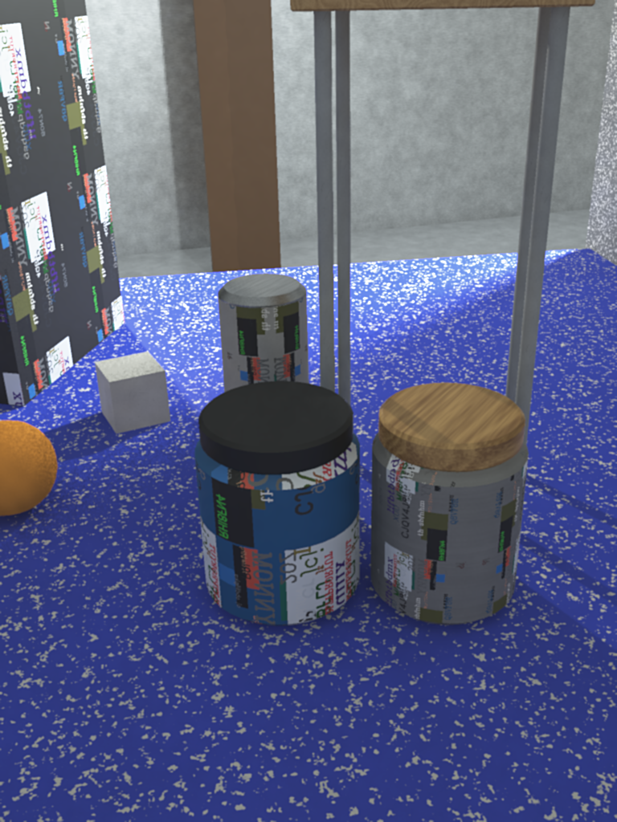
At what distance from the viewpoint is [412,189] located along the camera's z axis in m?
3.895

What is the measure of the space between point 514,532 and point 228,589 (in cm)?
14.5

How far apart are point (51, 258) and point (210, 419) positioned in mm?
345

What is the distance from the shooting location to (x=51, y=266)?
70.9 cm

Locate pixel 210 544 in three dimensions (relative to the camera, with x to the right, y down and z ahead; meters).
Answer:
(-0.050, 0.067, 0.444)

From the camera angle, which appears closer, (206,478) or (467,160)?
(206,478)

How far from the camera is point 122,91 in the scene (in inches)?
133.52

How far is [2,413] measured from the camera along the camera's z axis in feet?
2.231

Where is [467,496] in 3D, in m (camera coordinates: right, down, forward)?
(0.074, 0.040, 0.408)

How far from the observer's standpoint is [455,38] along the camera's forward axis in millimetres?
3664

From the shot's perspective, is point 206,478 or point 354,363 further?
point 354,363

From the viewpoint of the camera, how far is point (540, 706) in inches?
15.69

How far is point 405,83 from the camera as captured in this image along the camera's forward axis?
3.685 metres

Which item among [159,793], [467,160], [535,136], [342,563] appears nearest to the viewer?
[159,793]

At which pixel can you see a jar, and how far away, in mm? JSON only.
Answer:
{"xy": [447, 502], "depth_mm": 410}

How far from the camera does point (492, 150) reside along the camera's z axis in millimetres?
3922

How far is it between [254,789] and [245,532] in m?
0.115
